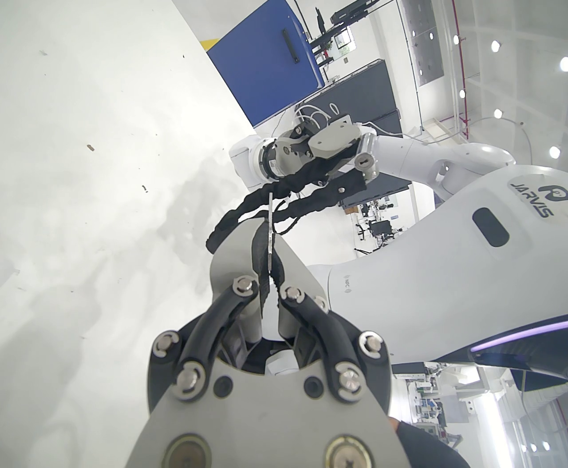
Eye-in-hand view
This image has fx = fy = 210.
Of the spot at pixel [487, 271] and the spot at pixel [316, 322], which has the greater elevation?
The spot at pixel [487, 271] is higher.
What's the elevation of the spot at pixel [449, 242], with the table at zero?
Its height is 37.0 cm.
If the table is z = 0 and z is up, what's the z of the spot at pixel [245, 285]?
It's 23.1 cm up.
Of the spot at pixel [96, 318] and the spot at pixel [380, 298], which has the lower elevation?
It's the spot at pixel [96, 318].
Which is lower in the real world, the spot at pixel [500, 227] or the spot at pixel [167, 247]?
The spot at pixel [167, 247] is lower.
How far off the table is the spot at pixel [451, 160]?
Its height is 46.0 cm.
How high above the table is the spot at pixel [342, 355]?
Its height is 26.6 cm.
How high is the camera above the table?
It's 28.7 cm up.
